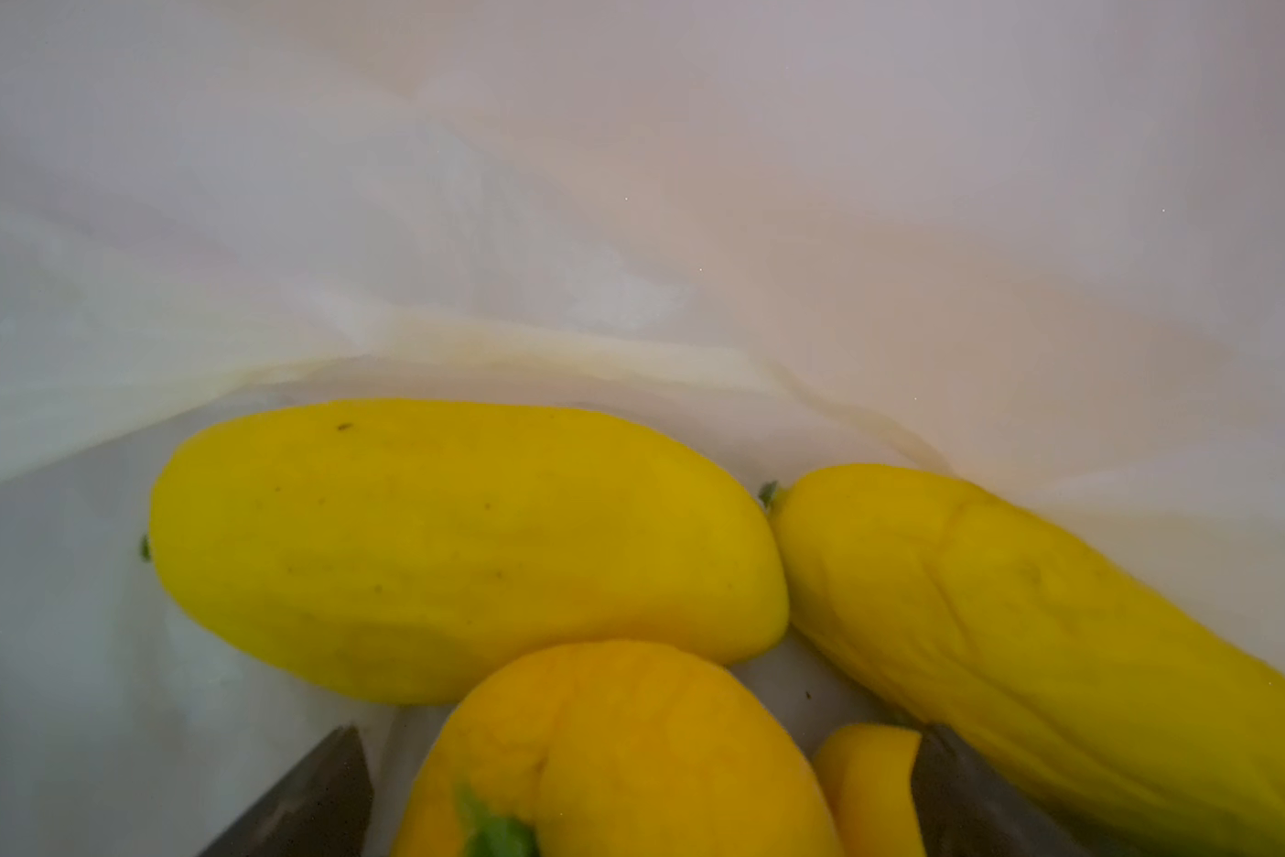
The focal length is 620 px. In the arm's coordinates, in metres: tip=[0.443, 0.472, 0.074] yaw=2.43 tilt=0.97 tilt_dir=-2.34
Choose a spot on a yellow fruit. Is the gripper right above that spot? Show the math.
Yellow fruit: pixel (389, 542)
Going straight down, the gripper lands at: (610, 762)
Gap right in the picture ≈ -0.042 m
Gap up in the picture ≈ 0.032 m
Picture right, in the arm's axes = (cos(yaw), sin(yaw)) = (cos(2.43), sin(2.43)) = (-0.757, 0.653)
Picture up, in the arm's axes = (-sin(yaw), cos(yaw)) = (-0.653, -0.757)
Move = gap right × picture right + gap up × picture up = -0.042 × (-0.757, 0.653) + 0.032 × (-0.653, -0.757) = (0.011, -0.052) m
New position = tip + move = (0.443, 0.472) + (0.011, -0.052) = (0.454, 0.420) m
Distance to move = √(0.011² + (-0.052)²) = 0.053 m
Lined up (within 0.02 m)? 0.053 ≥ 0.02, so no
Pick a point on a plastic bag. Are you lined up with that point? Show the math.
Plastic bag: pixel (1018, 179)
Going straight down, the gripper lands at: (610, 762)
Gap right in the picture ≈ 0.152 m
Gap up in the picture ≈ 0.181 m
Picture right, in the arm's axes = (cos(yaw), sin(yaw)) = (cos(2.43), sin(2.43)) = (-0.757, 0.653)
Picture up, in the arm's axes = (-sin(yaw), cos(yaw)) = (-0.653, -0.757)
Move = gap right × picture right + gap up × picture up = 0.152 × (-0.757, 0.653) + 0.181 × (-0.653, -0.757) = (-0.233, -0.038) m
New position = tip + move = (0.443, 0.472) + (-0.233, -0.038) = (0.210, 0.434) m
Distance to move = √((-0.233)² + (-0.038)²) = 0.236 m
Lined up (within 0.02 m)? 0.236 ≥ 0.02, so no
